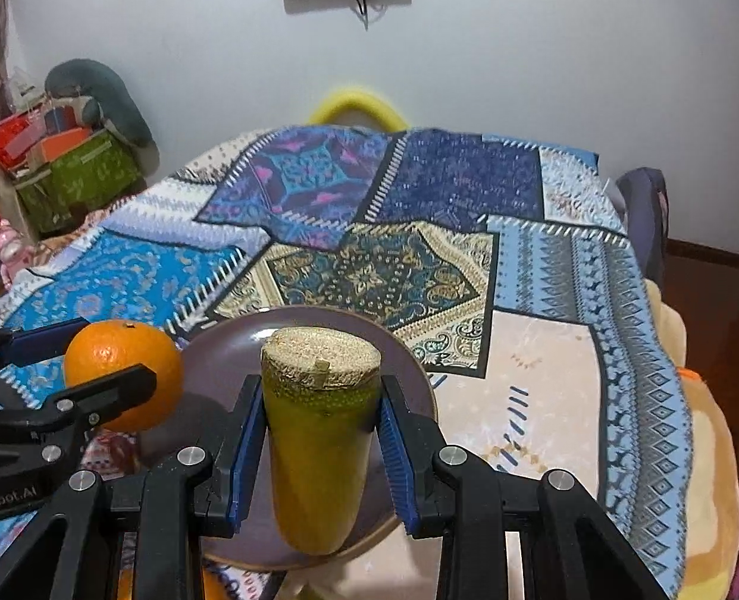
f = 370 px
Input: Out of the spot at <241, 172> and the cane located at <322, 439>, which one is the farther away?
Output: The spot at <241, 172>.
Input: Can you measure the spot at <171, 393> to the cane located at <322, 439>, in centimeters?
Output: 10.3 centimeters.
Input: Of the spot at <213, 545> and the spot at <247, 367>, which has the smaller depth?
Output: The spot at <213, 545>.
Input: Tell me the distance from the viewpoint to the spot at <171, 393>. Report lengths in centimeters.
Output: 15.9 centimeters.
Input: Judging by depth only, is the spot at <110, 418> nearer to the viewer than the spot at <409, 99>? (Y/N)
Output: Y.
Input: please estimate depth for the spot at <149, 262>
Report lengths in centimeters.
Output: 36.9 centimeters.
